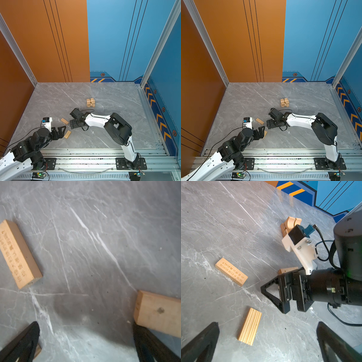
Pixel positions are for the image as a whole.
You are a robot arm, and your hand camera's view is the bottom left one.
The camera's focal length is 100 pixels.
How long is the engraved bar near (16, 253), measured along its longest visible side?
7.7 centimeters

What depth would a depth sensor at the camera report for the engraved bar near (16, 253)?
11.5 centimeters

